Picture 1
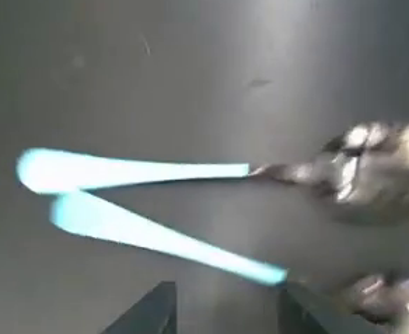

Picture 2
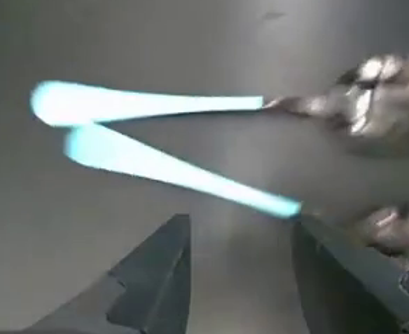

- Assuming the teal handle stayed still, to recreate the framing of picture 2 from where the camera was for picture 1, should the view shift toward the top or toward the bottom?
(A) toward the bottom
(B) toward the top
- (A) toward the bottom
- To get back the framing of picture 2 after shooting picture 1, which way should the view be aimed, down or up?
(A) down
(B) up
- (A) down
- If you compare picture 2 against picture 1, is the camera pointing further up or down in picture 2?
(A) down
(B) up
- (A) down
